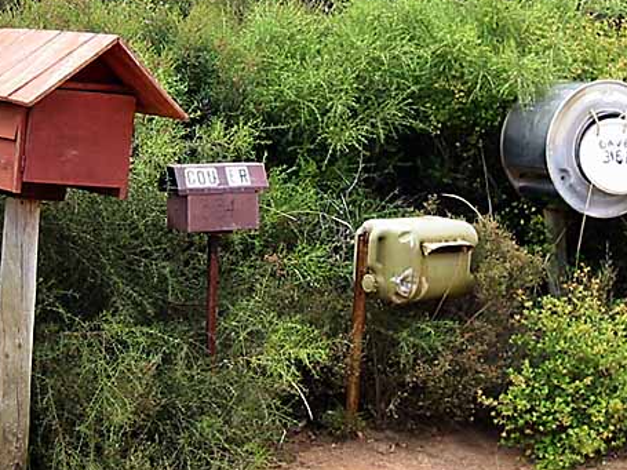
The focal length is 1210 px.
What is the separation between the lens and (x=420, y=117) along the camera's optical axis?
7239 millimetres

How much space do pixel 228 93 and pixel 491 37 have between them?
1.75 meters

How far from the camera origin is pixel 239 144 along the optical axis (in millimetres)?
6233

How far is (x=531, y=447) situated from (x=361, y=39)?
2521 millimetres

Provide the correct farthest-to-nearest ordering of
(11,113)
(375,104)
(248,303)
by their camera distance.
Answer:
(375,104), (248,303), (11,113)

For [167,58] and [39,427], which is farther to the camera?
[167,58]

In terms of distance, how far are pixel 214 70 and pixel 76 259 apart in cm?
182

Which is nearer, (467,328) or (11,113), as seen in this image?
(11,113)

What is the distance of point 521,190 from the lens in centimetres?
715

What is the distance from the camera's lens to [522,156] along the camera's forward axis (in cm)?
695

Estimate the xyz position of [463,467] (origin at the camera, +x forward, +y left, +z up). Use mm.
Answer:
(6106, -748, -1163)

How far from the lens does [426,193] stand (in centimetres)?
749

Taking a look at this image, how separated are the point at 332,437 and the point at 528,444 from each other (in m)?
1.00

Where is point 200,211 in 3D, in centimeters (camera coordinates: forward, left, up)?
(518, 49, 10)

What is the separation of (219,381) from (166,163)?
3.69ft

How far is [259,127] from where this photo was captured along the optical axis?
22.1 ft

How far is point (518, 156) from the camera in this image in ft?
22.9

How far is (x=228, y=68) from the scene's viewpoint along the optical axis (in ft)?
22.2

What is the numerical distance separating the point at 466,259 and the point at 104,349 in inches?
81.8

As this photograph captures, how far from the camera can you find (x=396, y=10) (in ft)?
23.8

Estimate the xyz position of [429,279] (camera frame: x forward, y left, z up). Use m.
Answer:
(6.12, -0.58, -0.22)

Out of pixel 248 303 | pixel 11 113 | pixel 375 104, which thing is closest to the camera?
pixel 11 113

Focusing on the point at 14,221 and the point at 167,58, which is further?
the point at 167,58
